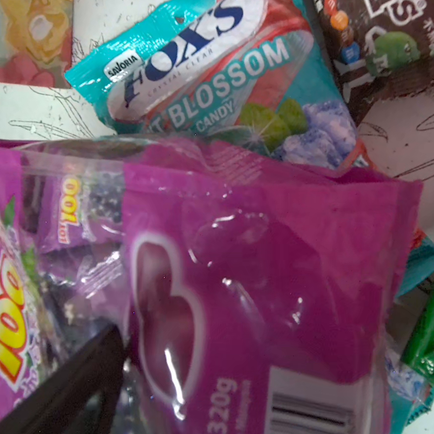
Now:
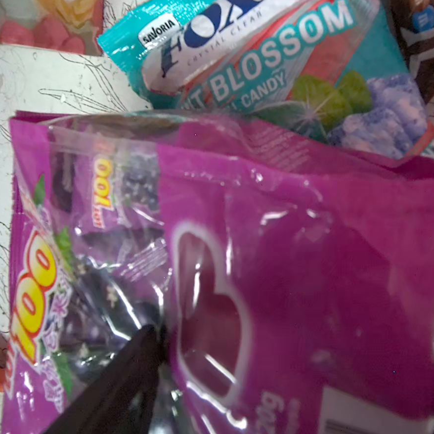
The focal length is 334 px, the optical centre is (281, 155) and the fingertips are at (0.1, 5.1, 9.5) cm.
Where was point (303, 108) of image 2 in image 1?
[249, 131]
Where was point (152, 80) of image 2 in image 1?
[116, 110]
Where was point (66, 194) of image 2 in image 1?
[34, 214]
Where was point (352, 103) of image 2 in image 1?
[290, 125]
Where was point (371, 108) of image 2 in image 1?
[306, 129]
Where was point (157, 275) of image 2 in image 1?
[118, 280]
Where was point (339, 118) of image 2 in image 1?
[280, 139]
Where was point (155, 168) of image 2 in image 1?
[121, 184]
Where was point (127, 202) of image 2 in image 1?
[93, 216]
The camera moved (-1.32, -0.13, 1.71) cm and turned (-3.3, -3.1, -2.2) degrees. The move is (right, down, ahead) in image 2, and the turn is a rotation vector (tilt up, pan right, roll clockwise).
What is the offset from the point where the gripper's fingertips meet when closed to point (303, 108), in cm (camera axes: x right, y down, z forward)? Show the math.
Match in image 1: (249, 131)
Lens distortion: small
With the camera's turn undone = (249, 131) rotated by (3.3, 3.1, 2.2) degrees = (268, 111)
Shift in x = 268 - 303 = -35 px
Pixels from centre = 268 - 281 = -13 px
Depth = (focal length × move right - pixels from centre × move ahead) / shift = (334 × (-1.32) - (-13) × 1.71) / (-35) = (-440.88 - (-22.23)) / (-35) = -418.65 / (-35) = 12.0 cm
Right of the camera = (x - centre x) × depth / focal length = (303 - 281) × 12.0 / 334 = 0.8 cm
Down from the camera = (y - centre y) × depth / focal length = (108 - 155) × 12.0 / 334 = -1.7 cm
From the fingertips = (right, down, depth) - fingertips = (0.8, -1.7, 12.0) - (0.1, 5.1, 9.5) = (0.7, -6.8, 2.5) cm
Would the fingertips close on that exact spot? no
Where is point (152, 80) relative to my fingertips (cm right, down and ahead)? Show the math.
Match in image 1: (116, 110)
Lens distortion: small
With the camera's turn undone = (116, 110) rotated by (3.3, 3.1, 2.2) degrees = (139, 86)
Shift in x = 139 - 152 = -13 px
Pixels from centre = 139 - 281 = -142 px
Depth = (focal length × move right - pixels from centre × move ahead) / shift = (334 × (-1.32) - (-142) × 1.71) / (-13) = (-440.88 - (-242.82)) / (-13) = -198.06 / (-13) = 15.2 cm
Right of the camera ≈ -5.9 cm
Down from the camera ≈ -3.2 cm
From the fingertips = (right, down, depth) - fingertips = (-5.9, -3.2, 15.2) - (0.1, 5.1, 9.5) = (-6.0, -8.3, 5.7) cm
Would the fingertips close on that exact spot? no
